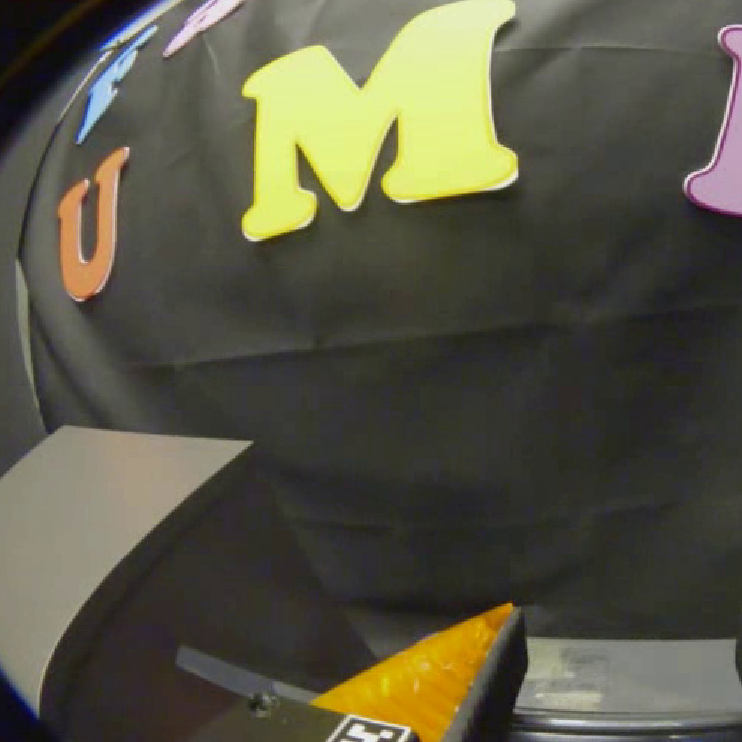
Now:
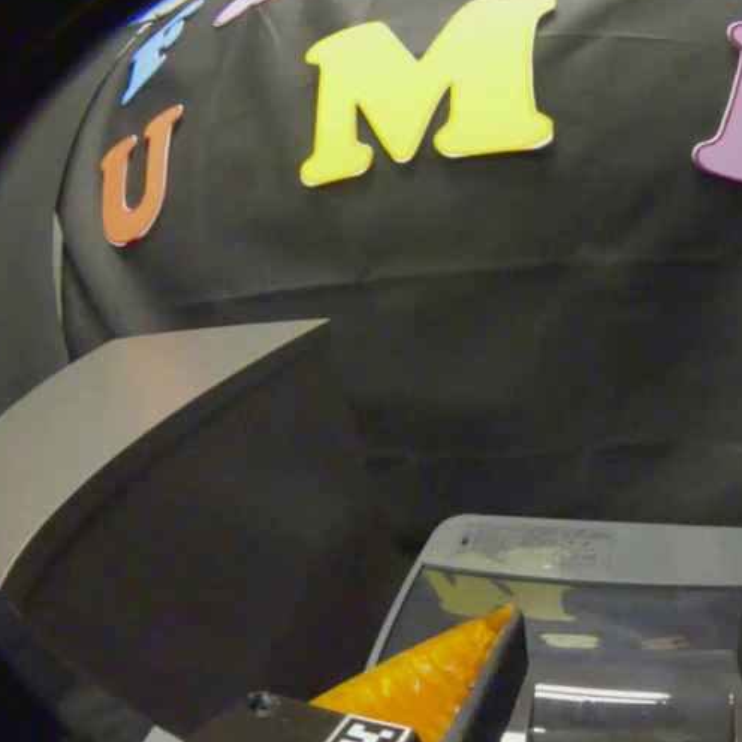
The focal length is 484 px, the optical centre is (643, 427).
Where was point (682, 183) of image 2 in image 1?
[673, 220]
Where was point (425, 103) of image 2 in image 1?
[371, 140]
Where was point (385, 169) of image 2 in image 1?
[331, 219]
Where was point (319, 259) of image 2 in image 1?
[273, 322]
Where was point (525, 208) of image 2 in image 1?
[493, 258]
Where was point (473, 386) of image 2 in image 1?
[453, 456]
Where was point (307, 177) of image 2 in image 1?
[249, 230]
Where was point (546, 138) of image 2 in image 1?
[511, 175]
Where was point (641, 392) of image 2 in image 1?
[636, 455]
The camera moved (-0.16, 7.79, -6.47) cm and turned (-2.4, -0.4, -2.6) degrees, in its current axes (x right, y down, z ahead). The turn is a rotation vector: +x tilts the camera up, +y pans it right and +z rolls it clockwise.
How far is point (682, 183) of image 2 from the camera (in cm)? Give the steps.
In image 1: (673, 220)
Lens distortion: too large to triangulate
Depth ~ 55.1 cm
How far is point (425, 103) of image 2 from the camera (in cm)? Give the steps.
In image 1: (371, 140)
Lens distortion: too large to triangulate
Depth ~ 41.3 cm
